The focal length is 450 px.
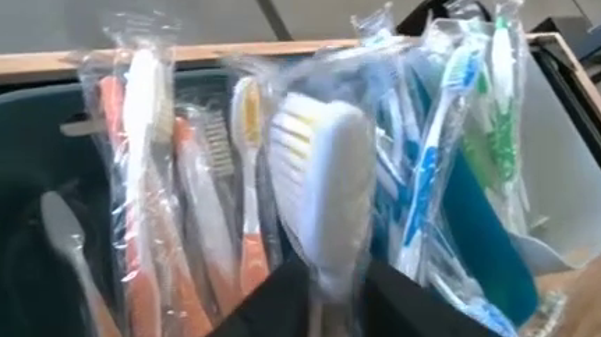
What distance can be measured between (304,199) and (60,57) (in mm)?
199

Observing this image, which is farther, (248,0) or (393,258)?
(248,0)

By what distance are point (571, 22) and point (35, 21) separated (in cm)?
196.8

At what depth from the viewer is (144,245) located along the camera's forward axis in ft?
0.486

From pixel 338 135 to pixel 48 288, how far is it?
0.505 ft

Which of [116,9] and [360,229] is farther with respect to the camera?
[116,9]

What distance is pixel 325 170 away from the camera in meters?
0.090

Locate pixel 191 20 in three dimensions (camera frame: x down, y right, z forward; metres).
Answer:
(-0.493, -0.363, 1.532)

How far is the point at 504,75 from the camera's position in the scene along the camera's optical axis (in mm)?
334

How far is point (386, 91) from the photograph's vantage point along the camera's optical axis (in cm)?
24.9

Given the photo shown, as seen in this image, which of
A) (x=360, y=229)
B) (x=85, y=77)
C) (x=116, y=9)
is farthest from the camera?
(x=116, y=9)

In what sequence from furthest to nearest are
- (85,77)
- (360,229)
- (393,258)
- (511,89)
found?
(511,89)
(393,258)
(85,77)
(360,229)

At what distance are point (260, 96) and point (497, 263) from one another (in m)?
0.193

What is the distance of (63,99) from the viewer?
155 mm

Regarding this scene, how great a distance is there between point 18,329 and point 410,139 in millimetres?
209

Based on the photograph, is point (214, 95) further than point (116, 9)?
No

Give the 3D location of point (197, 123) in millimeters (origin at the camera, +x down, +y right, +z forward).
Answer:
(-17, -39, 173)

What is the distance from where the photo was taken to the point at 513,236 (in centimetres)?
28.9

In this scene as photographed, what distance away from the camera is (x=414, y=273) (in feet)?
0.768

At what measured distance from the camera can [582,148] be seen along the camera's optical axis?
0.377 m

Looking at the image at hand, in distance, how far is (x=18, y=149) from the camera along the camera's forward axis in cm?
15.8

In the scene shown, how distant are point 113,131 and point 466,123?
25.3 centimetres

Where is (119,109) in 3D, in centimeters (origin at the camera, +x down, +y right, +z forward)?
(-2.0, -6.1, 15.2)
